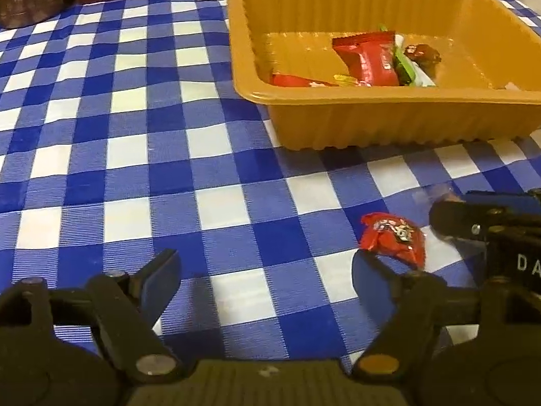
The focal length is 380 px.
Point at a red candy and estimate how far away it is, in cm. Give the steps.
Location: (389, 235)
Endpoints: (388, 255), (401, 217)
Span in the image = √((401 − 388)² + (255 − 217)²) = 40 px
Real span ≈ 2.2 cm
Distance from the camera = focal length × real span ÷ span in the image = 380 × 2.2 ÷ 40 = 20.9 cm
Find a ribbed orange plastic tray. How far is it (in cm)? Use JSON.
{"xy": [287, 12], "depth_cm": 34.4}
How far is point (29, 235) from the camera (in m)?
0.188
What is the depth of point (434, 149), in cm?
25.3
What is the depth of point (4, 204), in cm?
20.1
